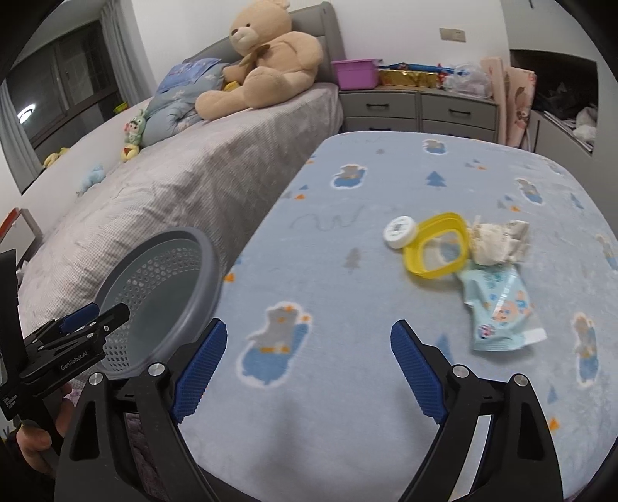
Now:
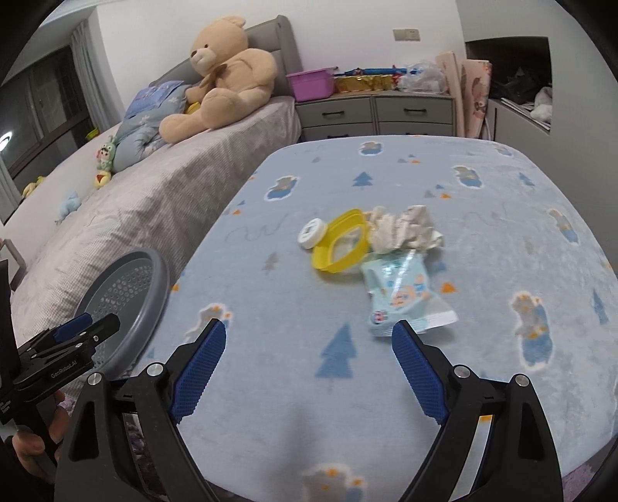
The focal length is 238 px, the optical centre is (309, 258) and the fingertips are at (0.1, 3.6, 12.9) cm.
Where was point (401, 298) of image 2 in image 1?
[504, 313]
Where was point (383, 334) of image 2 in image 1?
[484, 348]
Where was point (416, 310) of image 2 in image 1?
[518, 326]
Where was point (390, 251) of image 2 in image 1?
[494, 264]
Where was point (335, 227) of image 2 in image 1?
[425, 228]
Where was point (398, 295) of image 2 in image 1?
[500, 310]
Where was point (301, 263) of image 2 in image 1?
[388, 264]
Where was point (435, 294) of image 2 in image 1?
[533, 312]
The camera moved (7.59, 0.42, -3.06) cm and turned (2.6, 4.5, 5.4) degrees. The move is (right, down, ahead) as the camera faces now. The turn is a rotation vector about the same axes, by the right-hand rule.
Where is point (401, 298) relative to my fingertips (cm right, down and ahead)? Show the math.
Same point in image 1: (504, 313)
Lens distortion: too large to triangulate
Estimated depth ≈ 18.4 cm
Right of the camera ≈ 7.6 cm
Down from the camera ≈ 3.3 cm
Offset = (right, down, depth) - fingertips = (7.6, 3.3, 18.4) - (0.1, 3.6, 12.9) = (7.5, -0.3, 5.5) cm
Between the fingers? no
